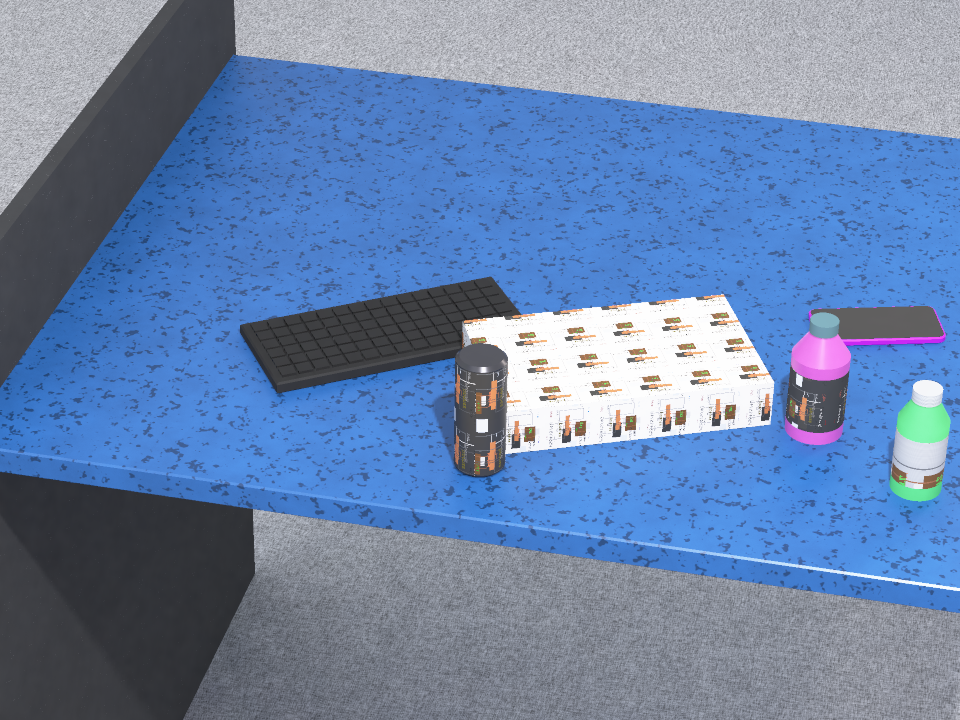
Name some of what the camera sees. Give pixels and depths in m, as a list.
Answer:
- bottle (920, 444): 2.594 m
- box (626, 372): 2.725 m

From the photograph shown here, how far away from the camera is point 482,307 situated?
2906 millimetres

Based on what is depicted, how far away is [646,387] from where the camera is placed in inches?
106.34

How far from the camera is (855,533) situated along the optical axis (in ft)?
8.474

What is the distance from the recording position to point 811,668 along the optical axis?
3.782m

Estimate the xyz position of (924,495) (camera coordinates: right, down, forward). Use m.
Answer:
(0.450, 0.137, 2.628)

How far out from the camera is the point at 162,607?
3.489 metres

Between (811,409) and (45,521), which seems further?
(45,521)

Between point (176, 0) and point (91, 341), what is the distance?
56.7 centimetres

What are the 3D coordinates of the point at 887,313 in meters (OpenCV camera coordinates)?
(0.459, -0.052, 2.923)

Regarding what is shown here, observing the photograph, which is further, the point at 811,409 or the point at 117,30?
the point at 117,30

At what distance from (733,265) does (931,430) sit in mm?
497

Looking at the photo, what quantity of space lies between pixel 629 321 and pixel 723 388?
0.517 ft

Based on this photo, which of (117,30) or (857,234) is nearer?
(857,234)

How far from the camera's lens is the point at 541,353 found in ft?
9.033

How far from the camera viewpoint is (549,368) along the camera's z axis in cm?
272.9

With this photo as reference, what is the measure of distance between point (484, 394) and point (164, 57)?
32.09 inches

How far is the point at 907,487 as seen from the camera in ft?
8.616
